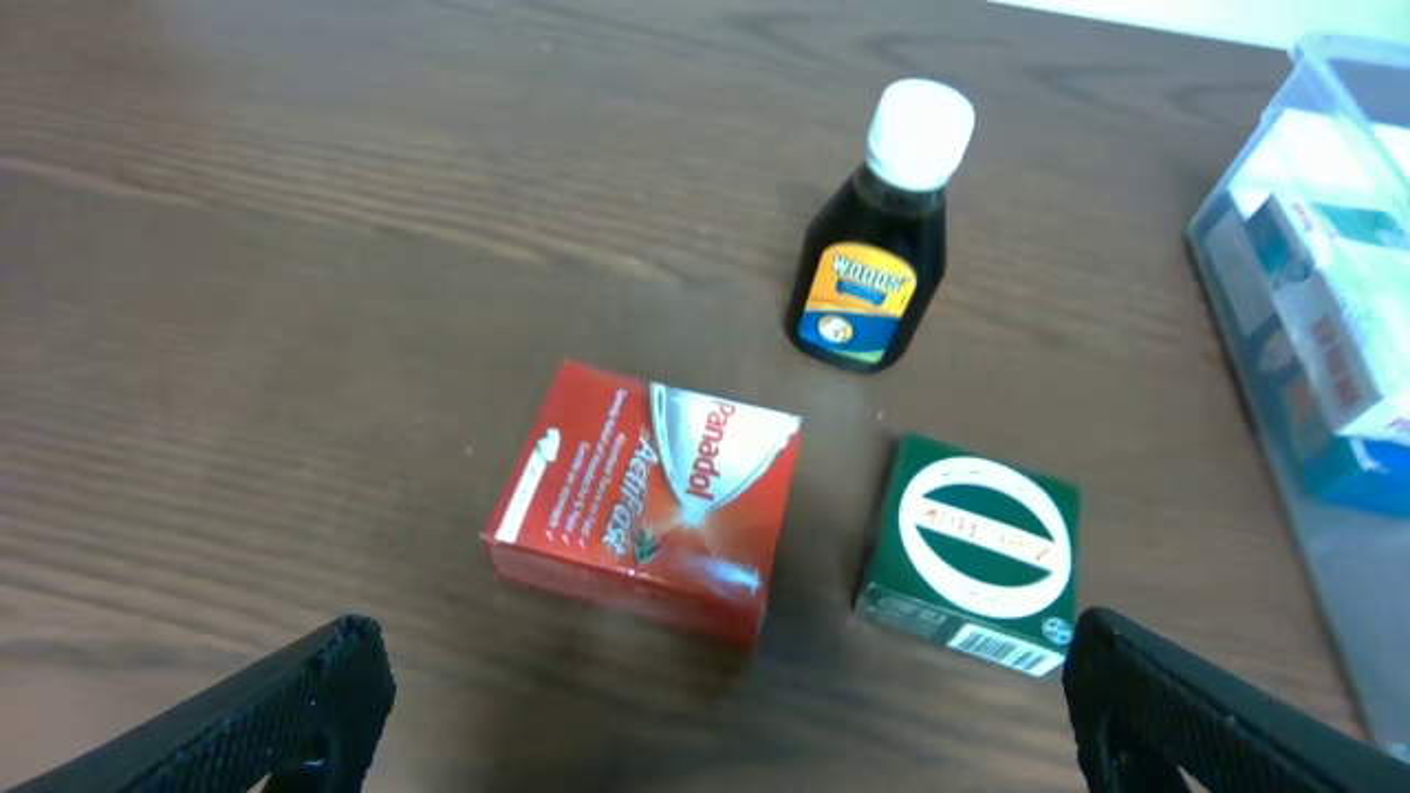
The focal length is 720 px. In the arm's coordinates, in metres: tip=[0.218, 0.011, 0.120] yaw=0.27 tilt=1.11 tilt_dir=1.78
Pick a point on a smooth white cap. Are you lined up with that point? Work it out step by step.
Smooth white cap: pixel (922, 122)
Where the gripper would land if lowered straight down: below the picture
Offset right in the picture ≈ 0.068 m
Offset up in the picture ≈ 0.170 m
Picture right, in the arm's axes = (cos(yaw), sin(yaw)) = (cos(0.27), sin(0.27)) = (0.964, 0.267)
Picture up, in the arm's axes = (-sin(yaw), cos(yaw)) = (-0.267, 0.964)
Move = offset right × picture right + offset up × picture up = 0.068 × (0.964, 0.267) + 0.170 × (-0.267, 0.964) = (0.020, 0.182) m
Target = tip + move = (0.218, 0.011) + (0.020, 0.182) = (0.238, 0.193) m
Distance to move = √(0.020² + 0.182²) = 0.183 m
Lined up (within 0.02 m)? 0.183 ≥ 0.02, so no
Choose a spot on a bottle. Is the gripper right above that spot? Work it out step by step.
Bottle: pixel (873, 241)
Where the gripper would land if lowered straight down: below the picture
Offset right in the picture ≈ 0.063 m
Offset up in the picture ≈ 0.162 m
Picture right, in the arm's axes = (cos(yaw), sin(yaw)) = (cos(0.27), sin(0.27)) = (0.964, 0.267)
Picture up, in the arm's axes = (-sin(yaw), cos(yaw)) = (-0.267, 0.964)
Move = offset right × picture right + offset up × picture up = 0.063 × (0.964, 0.267) + 0.162 × (-0.267, 0.964) = (0.017, 0.173) m
Target = tip + move = (0.218, 0.011) + (0.017, 0.173) = (0.235, 0.184) m
Distance to move = √(0.017² + 0.173²) = 0.174 m
Lined up (within 0.02 m)? 0.174 ≥ 0.02, so no
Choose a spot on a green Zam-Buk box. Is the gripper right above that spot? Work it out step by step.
Green Zam-Buk box: pixel (972, 571)
Where the gripper would land if lowered straight down: below the picture
Offset right in the picture ≈ 0.095 m
Offset up in the picture ≈ 0.062 m
Picture right, in the arm's axes = (cos(yaw), sin(yaw)) = (cos(0.27), sin(0.27)) = (0.964, 0.267)
Picture up, in the arm's axes = (-sin(yaw), cos(yaw)) = (-0.267, 0.964)
Move = offset right × picture right + offset up × picture up = 0.095 × (0.964, 0.267) + 0.062 × (-0.267, 0.964) = (0.075, 0.085) m
Target = tip + move = (0.218, 0.011) + (0.075, 0.085) = (0.293, 0.096) m
Distance to move = √(0.075² + 0.085²) = 0.113 m
Lined up (within 0.02 m)? 0.113 ≥ 0.02, so no
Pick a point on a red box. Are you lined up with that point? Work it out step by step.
Red box: pixel (640, 514)
Where the gripper would land if lowered straight down: below the picture
Offset right in the picture ≈ -0.009 m
Offset up in the picture ≈ 0.073 m
Picture right, in the arm's axes = (cos(yaw), sin(yaw)) = (cos(0.27), sin(0.27)) = (0.964, 0.267)
Picture up, in the arm's axes = (-sin(yaw), cos(yaw)) = (-0.267, 0.964)
Move = offset right × picture right + offset up × picture up = -0.009 × (0.964, 0.267) + 0.073 × (-0.267, 0.964) = (-0.028, 0.068) m
Target = tip + move = (0.218, 0.011) + (-0.028, 0.068) = (0.190, 0.079) m
Distance to move = √((-0.028)² + 0.068²) = 0.074 m
Lined up (within 0.02 m)? 0.074 ≥ 0.02, so no
